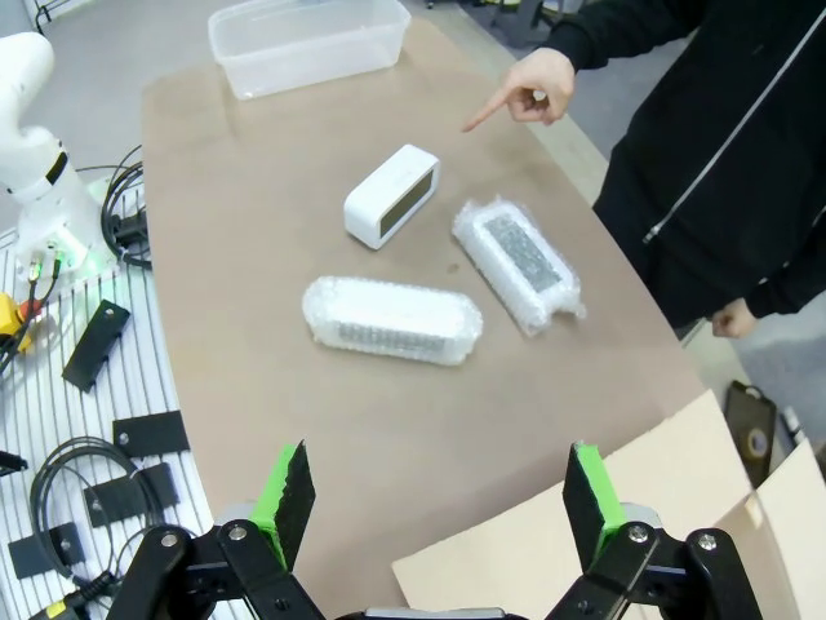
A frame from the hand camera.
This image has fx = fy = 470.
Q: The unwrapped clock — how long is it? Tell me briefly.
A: At its longest, the unwrapped clock measures roughly 0.142 metres.
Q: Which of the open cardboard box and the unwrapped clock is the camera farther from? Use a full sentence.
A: Measured from the camera, the farther of the open cardboard box and the unwrapped clock is the unwrapped clock.
